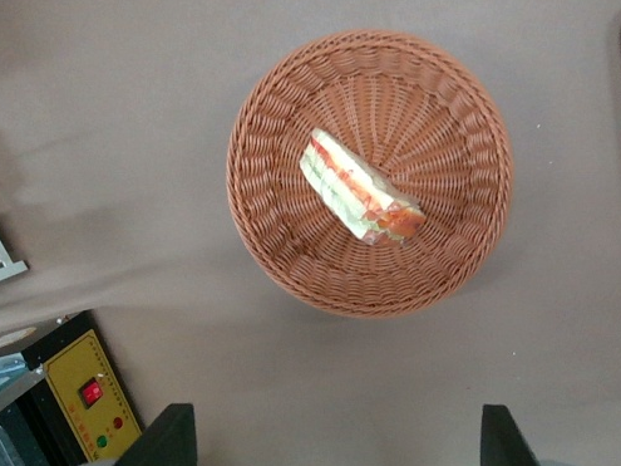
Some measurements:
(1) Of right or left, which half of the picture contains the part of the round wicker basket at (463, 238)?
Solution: Right.
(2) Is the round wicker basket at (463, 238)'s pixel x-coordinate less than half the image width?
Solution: No.
